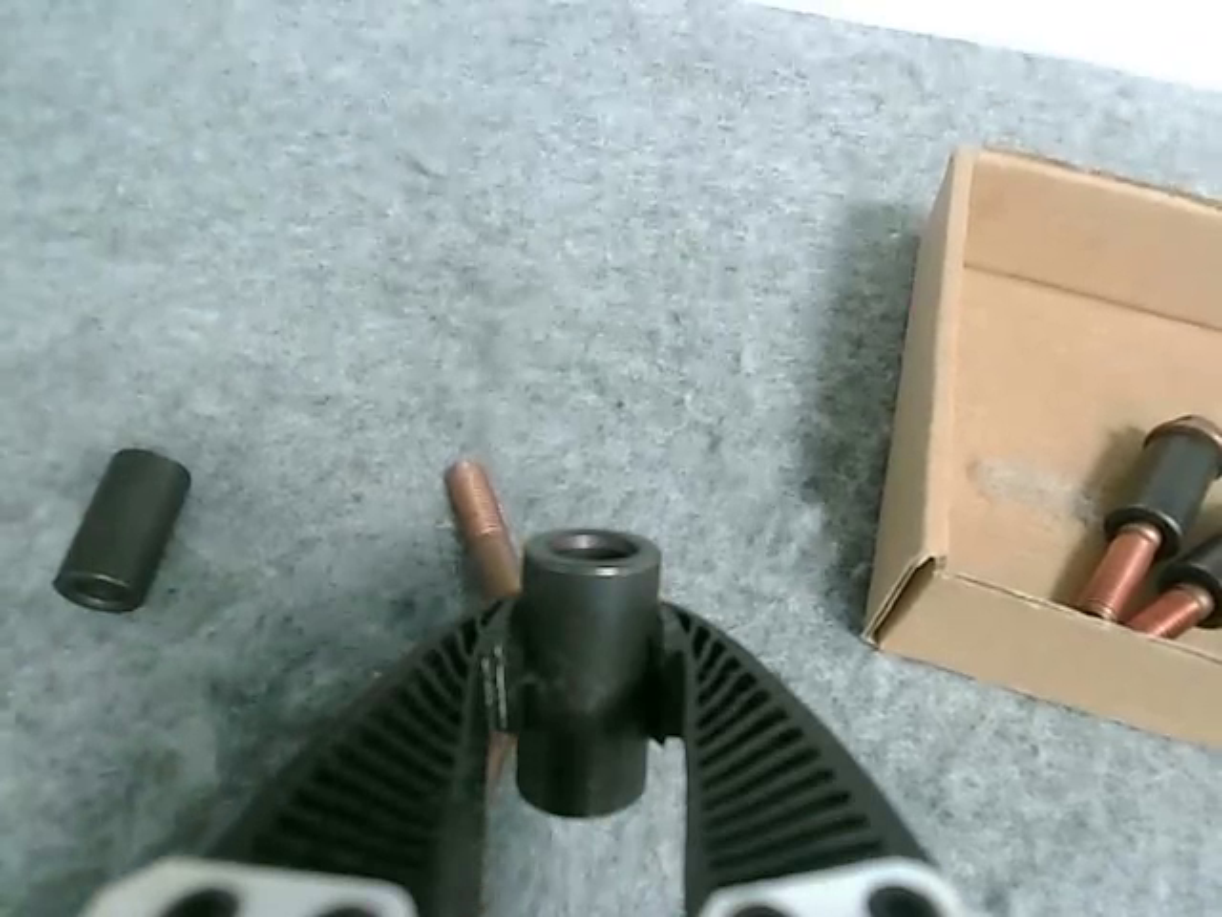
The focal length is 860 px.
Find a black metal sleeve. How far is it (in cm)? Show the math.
Location: (107, 568)
Edge pixels: (90, 607), (160, 454)
Apparent span = sqrt((160 - 90)^2 + (607 - 454)^2) = 168 px
Actual span: about 3.7 cm
Distance from the camera = focal length * actual span / apparent span = 860 * 3.7 / 168 = 18.9 cm
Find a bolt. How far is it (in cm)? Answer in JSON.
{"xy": [1180, 453], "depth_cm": 22.7}
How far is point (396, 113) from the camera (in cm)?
31.3
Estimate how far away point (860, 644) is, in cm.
20.3
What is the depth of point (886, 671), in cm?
20.0
